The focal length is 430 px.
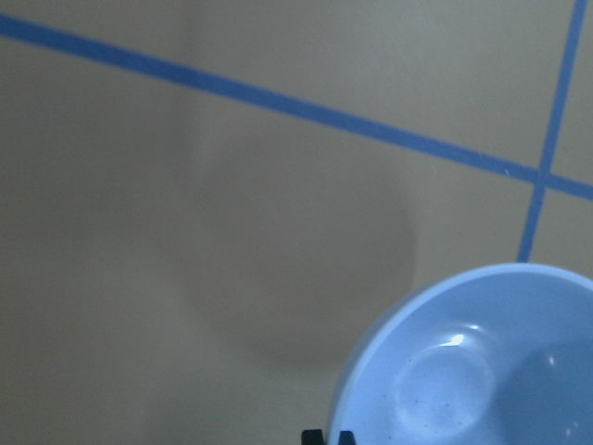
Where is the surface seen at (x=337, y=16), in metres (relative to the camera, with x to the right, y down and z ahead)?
(0.022, -0.113, 0.233)

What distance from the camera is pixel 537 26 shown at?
268 mm

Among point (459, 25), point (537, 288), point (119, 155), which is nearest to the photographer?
point (537, 288)

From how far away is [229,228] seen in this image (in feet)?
0.75

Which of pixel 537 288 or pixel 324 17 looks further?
pixel 324 17

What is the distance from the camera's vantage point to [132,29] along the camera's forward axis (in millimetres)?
207

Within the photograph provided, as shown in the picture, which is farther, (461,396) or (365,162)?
(365,162)

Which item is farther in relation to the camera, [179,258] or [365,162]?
[365,162]

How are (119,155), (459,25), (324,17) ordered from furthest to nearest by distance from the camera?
(459,25), (324,17), (119,155)

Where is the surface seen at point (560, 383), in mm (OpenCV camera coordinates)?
(116, 70, 188)

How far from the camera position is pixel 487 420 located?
0.655ft

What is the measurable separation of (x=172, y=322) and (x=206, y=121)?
105mm

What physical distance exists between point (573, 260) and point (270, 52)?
0.24 m

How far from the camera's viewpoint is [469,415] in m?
0.20

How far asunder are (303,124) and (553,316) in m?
0.15

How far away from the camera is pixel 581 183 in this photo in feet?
0.94

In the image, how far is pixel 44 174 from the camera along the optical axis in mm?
202

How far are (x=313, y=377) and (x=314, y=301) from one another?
0.04 metres

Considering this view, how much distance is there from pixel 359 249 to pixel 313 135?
2.76 inches

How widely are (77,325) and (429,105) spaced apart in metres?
0.23

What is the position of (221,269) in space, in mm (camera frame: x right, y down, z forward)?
(-40, 24, 229)

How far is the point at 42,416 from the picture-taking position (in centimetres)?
21.2

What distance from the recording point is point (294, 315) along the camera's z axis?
242mm
